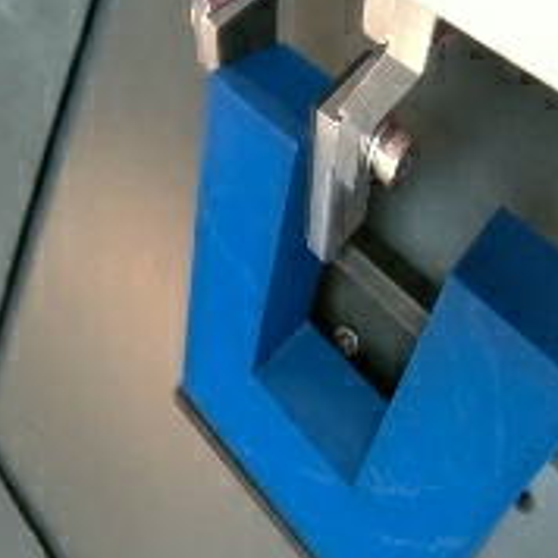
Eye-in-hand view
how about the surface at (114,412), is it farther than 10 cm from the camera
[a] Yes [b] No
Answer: [a] Yes
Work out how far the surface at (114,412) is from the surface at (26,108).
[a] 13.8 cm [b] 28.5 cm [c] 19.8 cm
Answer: [a] 13.8 cm
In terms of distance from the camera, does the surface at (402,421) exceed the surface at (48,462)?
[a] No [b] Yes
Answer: [a] No
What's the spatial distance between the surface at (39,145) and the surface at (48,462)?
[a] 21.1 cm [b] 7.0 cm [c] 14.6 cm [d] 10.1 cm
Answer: [c] 14.6 cm
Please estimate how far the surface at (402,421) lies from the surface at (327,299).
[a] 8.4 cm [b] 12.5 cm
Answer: [a] 8.4 cm
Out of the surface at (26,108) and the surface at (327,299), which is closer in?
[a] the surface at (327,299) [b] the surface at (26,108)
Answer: [a] the surface at (327,299)
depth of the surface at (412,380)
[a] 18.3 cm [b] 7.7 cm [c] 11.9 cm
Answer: [c] 11.9 cm
